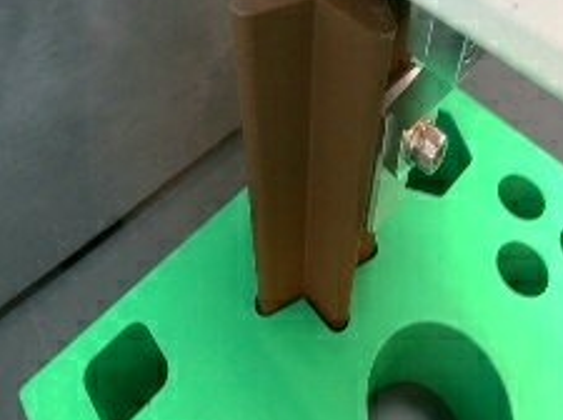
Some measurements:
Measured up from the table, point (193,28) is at 4.8 cm.
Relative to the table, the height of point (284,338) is 4.8 cm.
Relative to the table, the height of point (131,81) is 4.3 cm.
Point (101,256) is 0.0 cm above the table.
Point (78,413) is 4.8 cm above the table.
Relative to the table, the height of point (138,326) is 4.6 cm.
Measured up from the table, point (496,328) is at 4.8 cm.
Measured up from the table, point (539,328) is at 4.7 cm.
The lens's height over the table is 18.8 cm.
